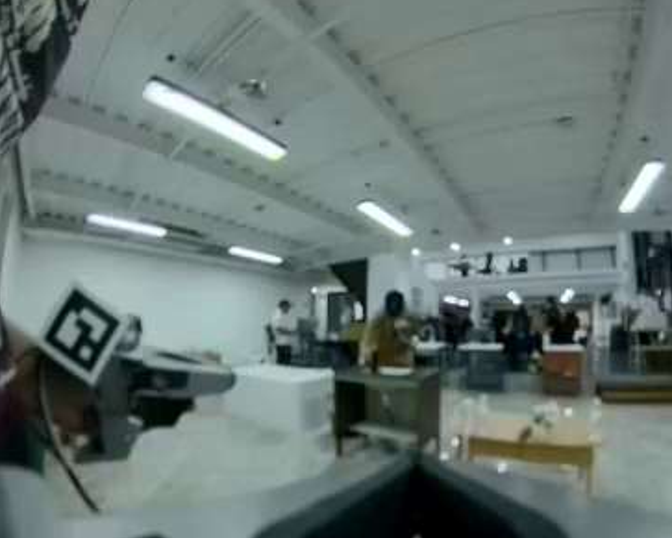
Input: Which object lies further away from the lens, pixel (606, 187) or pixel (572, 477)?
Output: From the camera's viewpoint, the farther of pixel (606, 187) and pixel (572, 477) is pixel (606, 187).
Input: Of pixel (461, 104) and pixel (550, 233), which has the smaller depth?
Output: Between pixel (550, 233) and pixel (461, 104), the nearer to the camera turns out to be pixel (461, 104).
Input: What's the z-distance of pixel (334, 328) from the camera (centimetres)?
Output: Pixel (334, 328) appears at a camera distance of 627 centimetres.
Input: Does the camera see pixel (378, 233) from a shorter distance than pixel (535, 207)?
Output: No.
